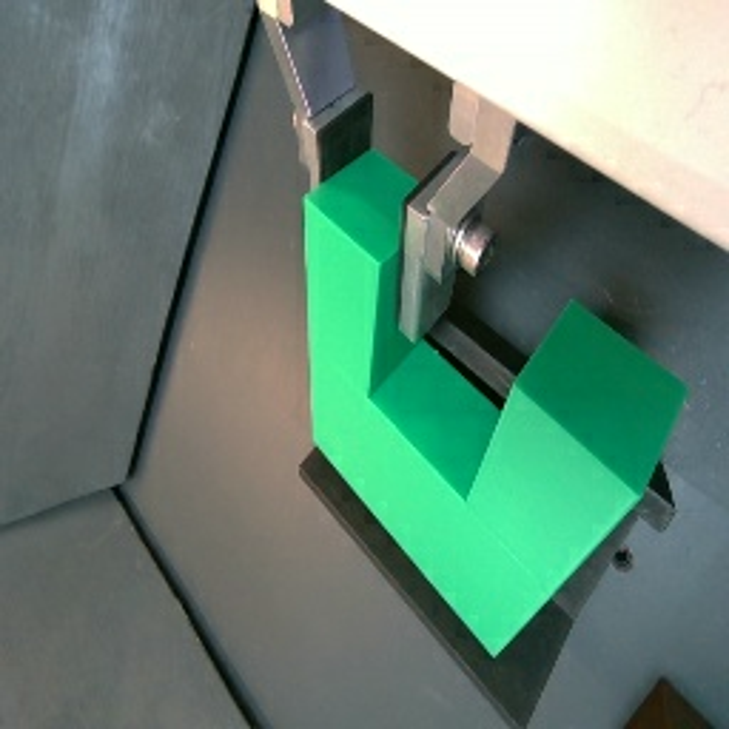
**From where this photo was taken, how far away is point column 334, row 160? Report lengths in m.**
0.134 metres

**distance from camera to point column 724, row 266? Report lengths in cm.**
15.5 centimetres

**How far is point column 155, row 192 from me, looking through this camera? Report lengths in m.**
0.280 metres

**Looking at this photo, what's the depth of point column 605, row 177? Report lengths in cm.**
17.3 centimetres

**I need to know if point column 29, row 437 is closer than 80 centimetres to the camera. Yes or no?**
Yes

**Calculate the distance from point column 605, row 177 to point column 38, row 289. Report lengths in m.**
0.328 metres

